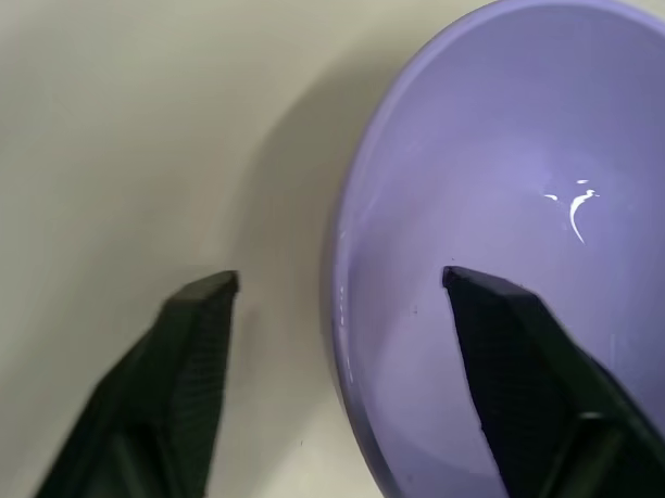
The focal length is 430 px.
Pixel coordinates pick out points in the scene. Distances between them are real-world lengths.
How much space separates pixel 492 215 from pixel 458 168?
2.1cm

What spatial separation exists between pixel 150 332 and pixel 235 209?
0.063 m

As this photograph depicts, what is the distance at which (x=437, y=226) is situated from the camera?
128 millimetres

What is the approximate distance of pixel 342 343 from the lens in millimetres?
77

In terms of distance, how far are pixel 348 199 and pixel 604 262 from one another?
11.9cm

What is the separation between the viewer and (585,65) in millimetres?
113

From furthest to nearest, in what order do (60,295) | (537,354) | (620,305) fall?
(620,305) → (60,295) → (537,354)

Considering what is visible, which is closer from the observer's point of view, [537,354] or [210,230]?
[537,354]

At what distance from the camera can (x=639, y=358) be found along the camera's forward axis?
15.2 centimetres

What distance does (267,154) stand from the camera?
5.14 inches

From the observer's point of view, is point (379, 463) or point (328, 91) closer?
point (379, 463)

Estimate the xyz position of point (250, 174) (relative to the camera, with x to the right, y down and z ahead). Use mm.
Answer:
(-25, -23, 128)

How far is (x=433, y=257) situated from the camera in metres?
0.127

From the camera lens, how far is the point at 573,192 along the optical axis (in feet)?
0.476

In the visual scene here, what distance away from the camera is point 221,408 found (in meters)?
0.084

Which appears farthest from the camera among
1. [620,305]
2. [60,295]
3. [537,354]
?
[620,305]

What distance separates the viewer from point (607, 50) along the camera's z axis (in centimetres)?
10.9

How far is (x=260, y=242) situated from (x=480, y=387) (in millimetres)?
72

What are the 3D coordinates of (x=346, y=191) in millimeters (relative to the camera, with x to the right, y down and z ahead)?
(2, -10, 77)

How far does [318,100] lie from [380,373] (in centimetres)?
8.6

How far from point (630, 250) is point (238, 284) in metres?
0.136

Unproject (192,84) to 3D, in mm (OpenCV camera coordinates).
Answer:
(-42, -49, 126)
